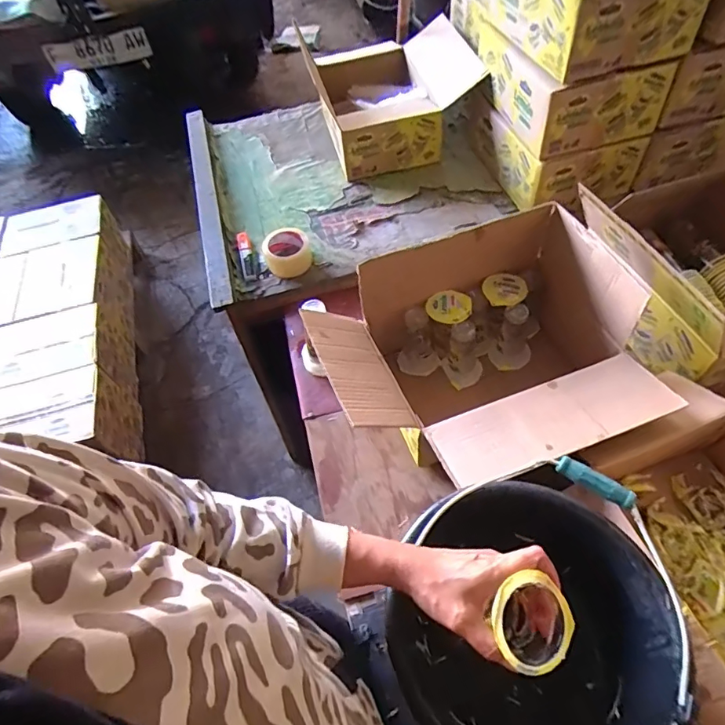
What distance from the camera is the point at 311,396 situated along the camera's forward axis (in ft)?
2.903

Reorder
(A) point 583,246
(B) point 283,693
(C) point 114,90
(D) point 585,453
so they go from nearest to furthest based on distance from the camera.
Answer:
(B) point 283,693, (D) point 585,453, (A) point 583,246, (C) point 114,90

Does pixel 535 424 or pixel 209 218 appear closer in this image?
pixel 535 424

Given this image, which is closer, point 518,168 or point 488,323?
point 488,323

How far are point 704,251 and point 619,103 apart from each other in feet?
1.009

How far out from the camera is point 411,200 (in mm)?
1109

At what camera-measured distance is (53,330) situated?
1348 mm

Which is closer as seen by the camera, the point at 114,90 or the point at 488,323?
the point at 488,323

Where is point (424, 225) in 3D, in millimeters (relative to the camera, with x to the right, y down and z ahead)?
(135, -299, 1062)

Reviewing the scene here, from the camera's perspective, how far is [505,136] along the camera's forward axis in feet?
3.319

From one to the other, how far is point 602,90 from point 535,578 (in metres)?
0.842

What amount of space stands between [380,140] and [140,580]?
104.5 centimetres

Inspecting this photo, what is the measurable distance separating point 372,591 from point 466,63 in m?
1.331

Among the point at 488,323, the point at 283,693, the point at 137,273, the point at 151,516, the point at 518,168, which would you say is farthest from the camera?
the point at 137,273

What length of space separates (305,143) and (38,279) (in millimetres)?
919

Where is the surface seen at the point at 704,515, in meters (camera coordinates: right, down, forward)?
(0.491, 0.219, 0.698)

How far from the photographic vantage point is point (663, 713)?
431 mm

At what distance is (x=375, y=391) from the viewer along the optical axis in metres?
0.691

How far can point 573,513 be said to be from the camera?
525 millimetres

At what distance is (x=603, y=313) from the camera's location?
73.0 centimetres

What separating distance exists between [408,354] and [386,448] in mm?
188

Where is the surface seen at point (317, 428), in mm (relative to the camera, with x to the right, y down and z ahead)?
(-78, 114, 839)

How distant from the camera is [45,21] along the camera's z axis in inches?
67.63
